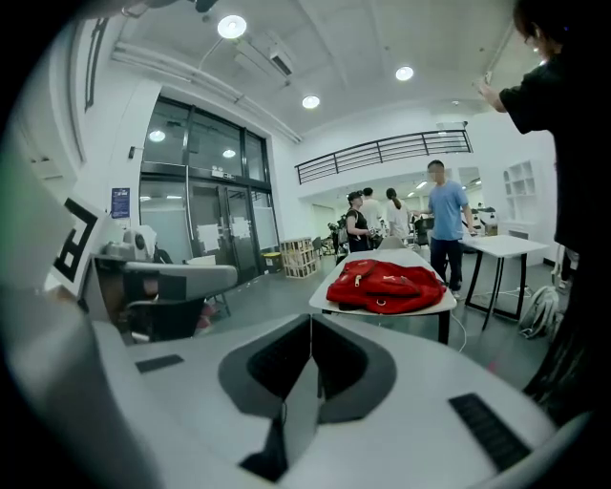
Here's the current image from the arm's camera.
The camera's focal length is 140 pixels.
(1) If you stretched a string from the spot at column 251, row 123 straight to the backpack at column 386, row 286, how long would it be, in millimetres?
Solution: 4789 millimetres
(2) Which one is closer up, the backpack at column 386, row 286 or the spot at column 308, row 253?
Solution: The backpack at column 386, row 286.
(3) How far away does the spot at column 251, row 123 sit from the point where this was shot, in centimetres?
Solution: About 317.0 centimetres.
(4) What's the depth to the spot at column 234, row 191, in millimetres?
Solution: Approximately 3158 millimetres.
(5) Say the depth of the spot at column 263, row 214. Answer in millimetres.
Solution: Depth: 3918 millimetres.
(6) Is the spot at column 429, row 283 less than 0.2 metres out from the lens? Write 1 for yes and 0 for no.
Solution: 0
